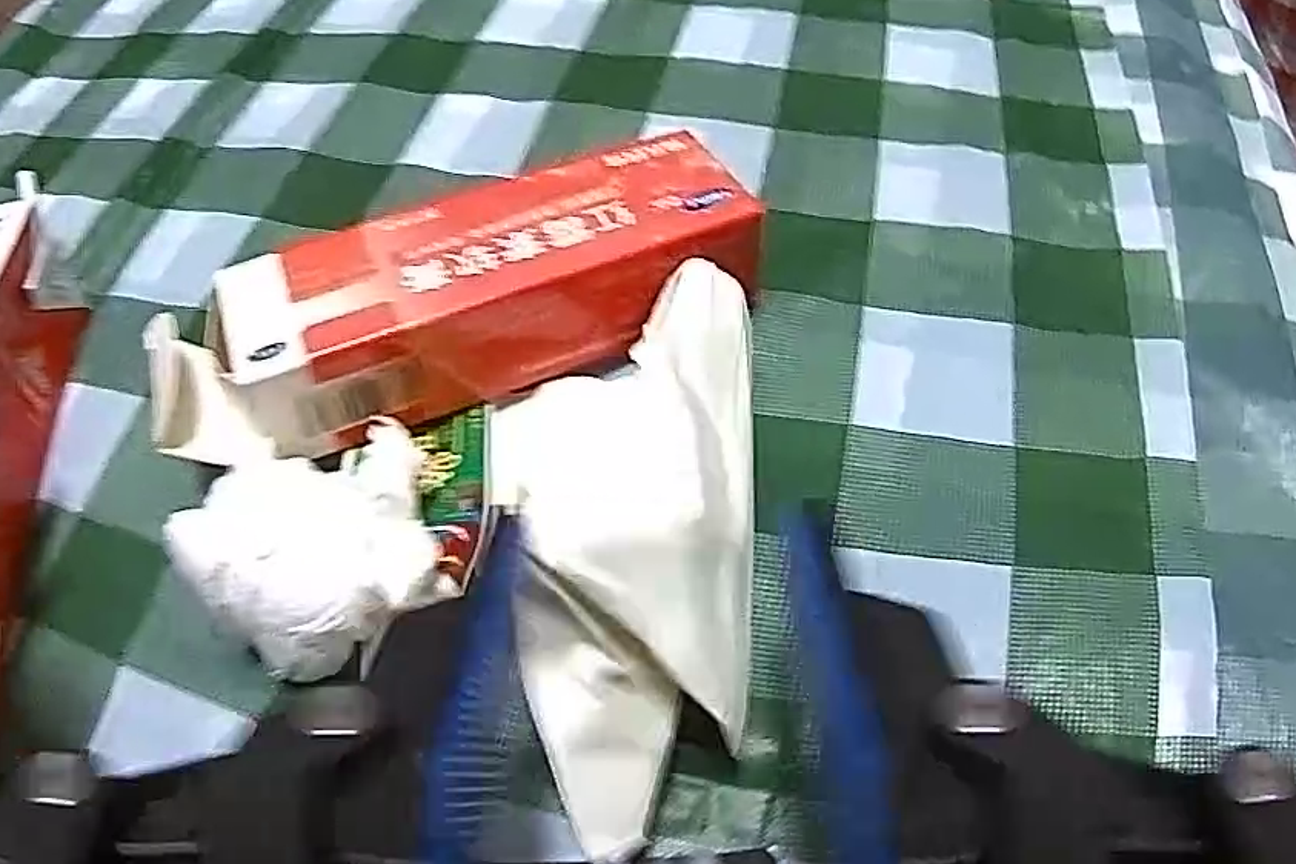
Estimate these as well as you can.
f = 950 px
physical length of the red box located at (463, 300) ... 10.3 cm
